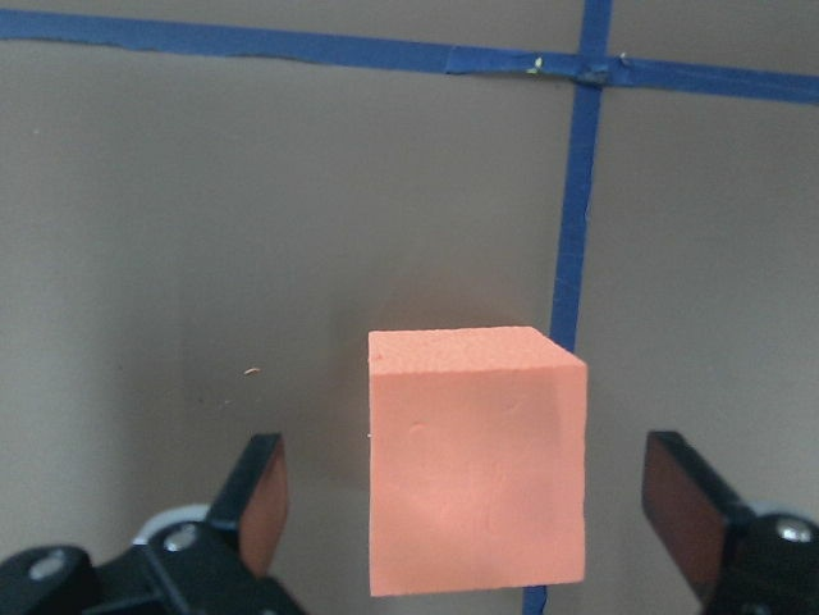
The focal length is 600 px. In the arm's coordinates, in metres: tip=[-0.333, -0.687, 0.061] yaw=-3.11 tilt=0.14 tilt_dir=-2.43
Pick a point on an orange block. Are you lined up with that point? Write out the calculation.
Orange block: at (476, 463)
Spot straight below the gripper: (462, 450)
Offset right in the picture ~ 0.003 m
Offset up in the picture ~ -0.003 m
Picture right, in the arm's axes = (cos(yaw), sin(yaw)) = (cos(-3.11), sin(-3.11)) = (-1.000, -0.032)
Picture up, in the arm's axes = (-sin(yaw), cos(yaw)) = (0.032, -1.000)
Move = offset right * picture right + offset up * picture up = 0.003 * (-1.000, -0.032) + (-0.003) * (0.032, -1.000) = (-0.003, 0.003) m
New position = tip + move = (-0.333, -0.687) + (-0.003, 0.003) = (-0.336, -0.684) m
Distance to move = sqrt((-0.003)**2 + 0.003**2) = 0.004 m
Lined up (within 0.02 m)? 0.004 < 0.02, so yes
